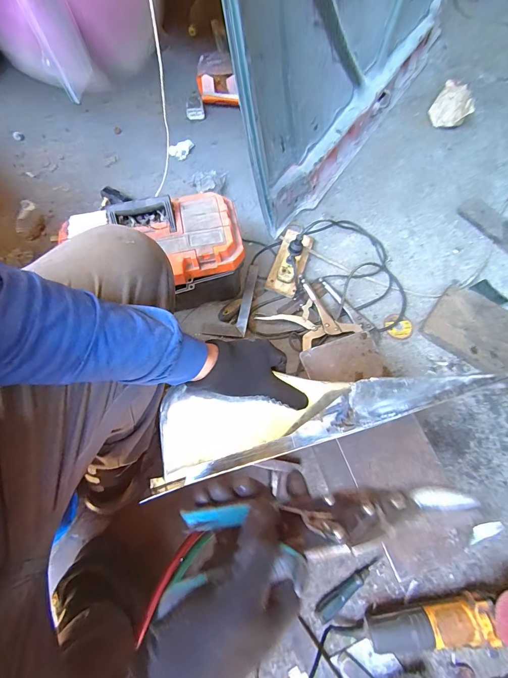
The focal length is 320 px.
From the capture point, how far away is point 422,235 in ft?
2.987

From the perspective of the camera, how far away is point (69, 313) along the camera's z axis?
282mm

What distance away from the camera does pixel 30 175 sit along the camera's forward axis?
102.9cm

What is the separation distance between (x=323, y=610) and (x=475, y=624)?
0.798ft

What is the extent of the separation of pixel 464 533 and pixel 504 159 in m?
1.164

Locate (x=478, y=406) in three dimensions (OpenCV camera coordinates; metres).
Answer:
(0.514, 0.155, 0.724)

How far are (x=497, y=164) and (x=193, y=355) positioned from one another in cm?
122.3

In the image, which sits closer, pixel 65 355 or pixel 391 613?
pixel 65 355

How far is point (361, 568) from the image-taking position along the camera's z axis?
607mm

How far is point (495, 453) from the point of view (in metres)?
0.683

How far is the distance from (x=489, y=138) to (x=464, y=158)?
0.141 metres

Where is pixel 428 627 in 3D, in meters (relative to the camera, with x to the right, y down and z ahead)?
(0.293, 0.484, 0.531)

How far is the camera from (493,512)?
0.638 metres

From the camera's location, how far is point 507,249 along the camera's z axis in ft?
2.837

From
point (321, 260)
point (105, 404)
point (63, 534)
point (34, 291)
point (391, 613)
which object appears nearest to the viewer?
point (34, 291)

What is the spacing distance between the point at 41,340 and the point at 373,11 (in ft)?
3.870

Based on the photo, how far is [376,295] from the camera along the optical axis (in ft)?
2.734

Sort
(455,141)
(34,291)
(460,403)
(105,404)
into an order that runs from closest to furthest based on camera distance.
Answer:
(34,291)
(105,404)
(460,403)
(455,141)

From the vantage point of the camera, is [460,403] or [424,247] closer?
[460,403]

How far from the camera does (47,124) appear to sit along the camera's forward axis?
110.0 cm

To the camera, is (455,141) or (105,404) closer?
(105,404)

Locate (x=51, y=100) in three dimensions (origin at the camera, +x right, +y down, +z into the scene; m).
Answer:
(-0.698, -0.820, 1.091)

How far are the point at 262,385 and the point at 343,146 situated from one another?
95.0 centimetres
